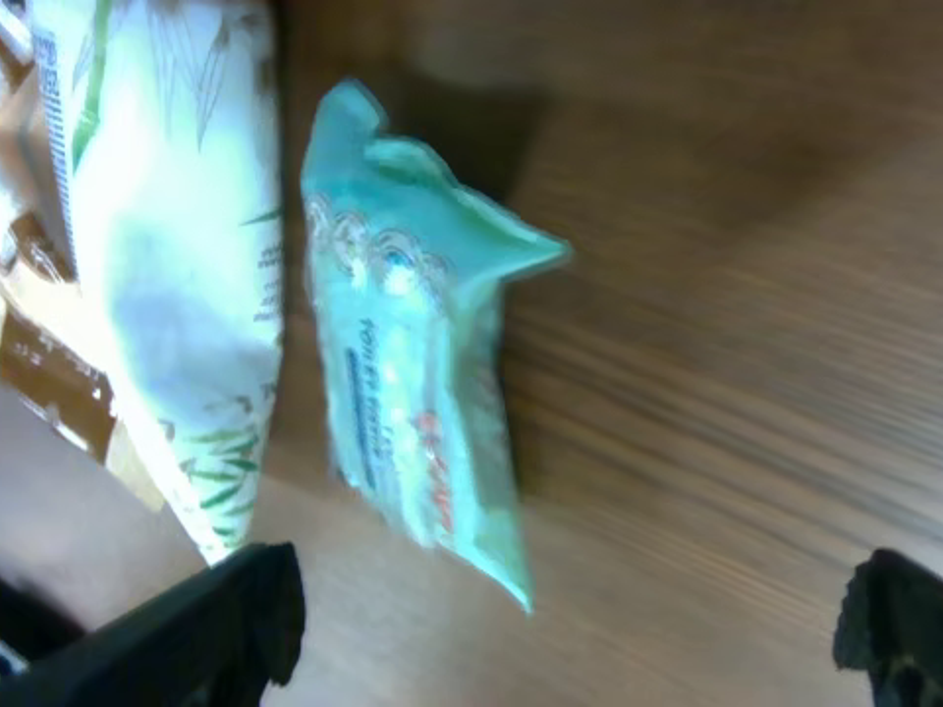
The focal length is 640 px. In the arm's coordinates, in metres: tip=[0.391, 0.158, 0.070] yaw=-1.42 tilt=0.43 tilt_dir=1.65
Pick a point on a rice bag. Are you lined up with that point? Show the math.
Rice bag: at (156, 67)
Going straight down, the gripper lands at: (691, 385)
Offset right in the picture ≈ -0.120 m
Offset up in the picture ≈ 0.072 m
Picture right, in the arm's axes = (cos(yaw), sin(yaw)) = (cos(-1.42), sin(-1.42)) = (0.150, -0.989)
Picture up, in the arm's axes = (-sin(yaw), cos(yaw)) = (0.989, 0.150)
Move = offset right × picture right + offset up × picture up = -0.120 × (0.150, -0.989) + 0.072 × (0.989, 0.150) = (0.053, 0.129) m
Target = tip + move = (0.391, 0.158) + (0.053, 0.129) = (0.444, 0.287) m
Length of the move = √(0.053² + 0.129²) = 0.139 m
Lined up (within 0.02 m)? 0.139 ≥ 0.02, so no
